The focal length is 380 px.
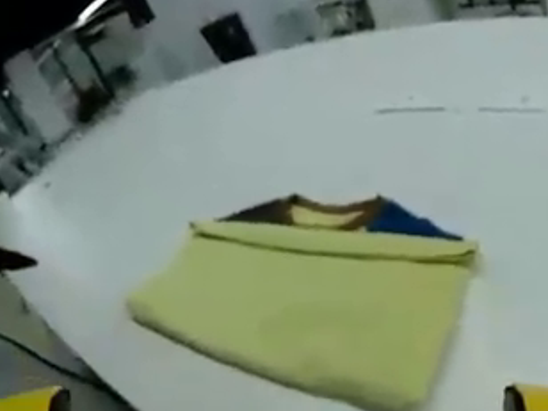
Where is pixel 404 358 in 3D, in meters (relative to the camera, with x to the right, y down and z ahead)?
(0.097, 0.113, 0.252)

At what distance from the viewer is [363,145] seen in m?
0.56

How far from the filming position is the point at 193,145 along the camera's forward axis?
0.87 metres

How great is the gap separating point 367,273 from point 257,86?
0.83 metres

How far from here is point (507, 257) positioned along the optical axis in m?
0.29

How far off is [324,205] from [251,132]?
0.36 meters

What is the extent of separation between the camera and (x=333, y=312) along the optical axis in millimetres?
325

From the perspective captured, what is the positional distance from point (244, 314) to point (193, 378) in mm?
83

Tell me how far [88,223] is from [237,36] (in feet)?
7.68

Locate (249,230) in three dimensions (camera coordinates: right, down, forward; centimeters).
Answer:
(-3.0, 3.1, 47.3)

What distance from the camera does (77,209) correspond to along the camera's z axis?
0.89 m

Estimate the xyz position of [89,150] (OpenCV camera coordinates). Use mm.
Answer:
(-763, -237, 1429)

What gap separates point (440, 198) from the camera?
39.4 cm

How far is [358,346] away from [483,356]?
100 millimetres

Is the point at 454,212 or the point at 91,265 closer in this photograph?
the point at 454,212

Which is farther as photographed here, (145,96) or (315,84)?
(145,96)

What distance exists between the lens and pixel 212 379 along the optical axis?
1.052 ft

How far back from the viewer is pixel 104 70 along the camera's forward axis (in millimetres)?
6654

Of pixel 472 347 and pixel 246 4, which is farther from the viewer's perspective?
pixel 246 4

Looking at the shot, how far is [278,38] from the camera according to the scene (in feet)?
9.85

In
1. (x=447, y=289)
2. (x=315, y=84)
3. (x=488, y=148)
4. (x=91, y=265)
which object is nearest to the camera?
(x=447, y=289)

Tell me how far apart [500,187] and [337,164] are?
0.24m

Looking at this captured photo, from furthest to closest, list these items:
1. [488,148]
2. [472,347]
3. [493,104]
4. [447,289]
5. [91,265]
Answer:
[91,265] → [493,104] → [488,148] → [447,289] → [472,347]
